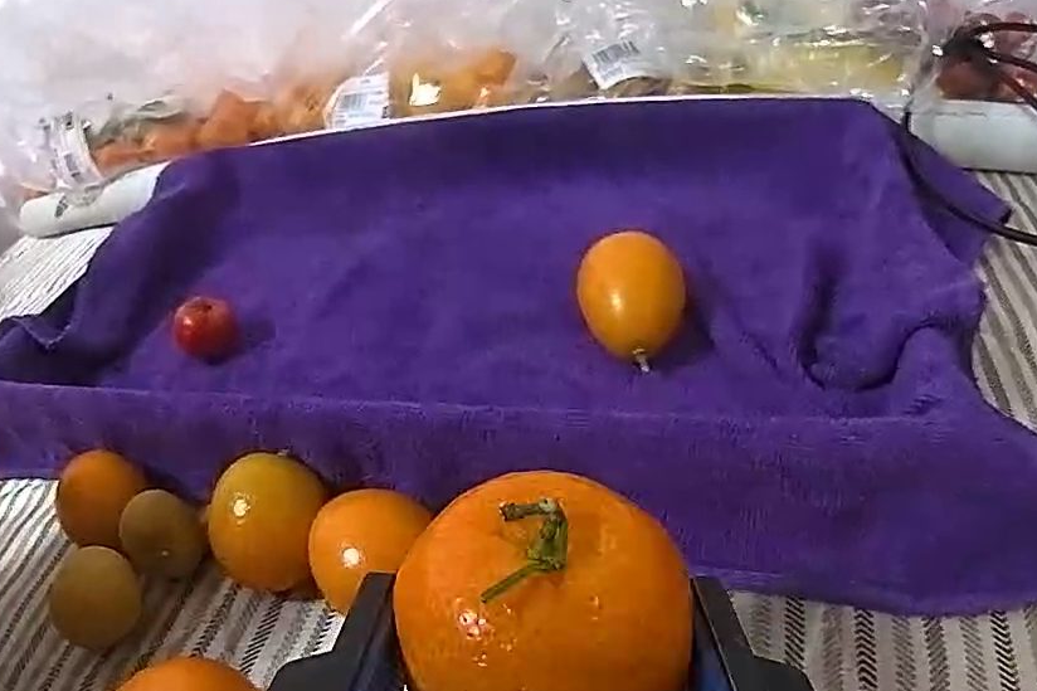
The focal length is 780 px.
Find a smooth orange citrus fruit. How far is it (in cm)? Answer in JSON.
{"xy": [544, 612], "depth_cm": 9.4}
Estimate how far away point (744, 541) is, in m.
0.161
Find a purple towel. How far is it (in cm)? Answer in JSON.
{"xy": [817, 442], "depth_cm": 14.7}
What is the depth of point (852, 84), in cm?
29.5
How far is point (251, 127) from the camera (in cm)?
48.2
